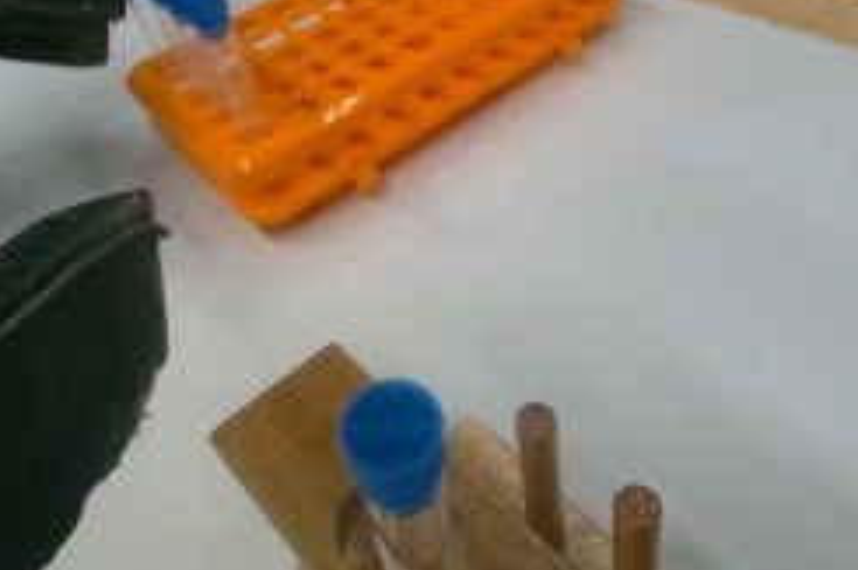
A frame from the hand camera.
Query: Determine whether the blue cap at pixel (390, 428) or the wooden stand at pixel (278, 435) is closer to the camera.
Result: The blue cap is nearer.
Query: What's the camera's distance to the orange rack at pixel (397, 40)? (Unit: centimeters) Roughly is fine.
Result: Somewhere near 36 cm.
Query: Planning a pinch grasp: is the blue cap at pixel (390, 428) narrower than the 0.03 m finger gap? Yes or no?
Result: Yes
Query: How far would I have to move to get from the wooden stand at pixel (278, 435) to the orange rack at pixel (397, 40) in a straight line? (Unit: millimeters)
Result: ~232 mm
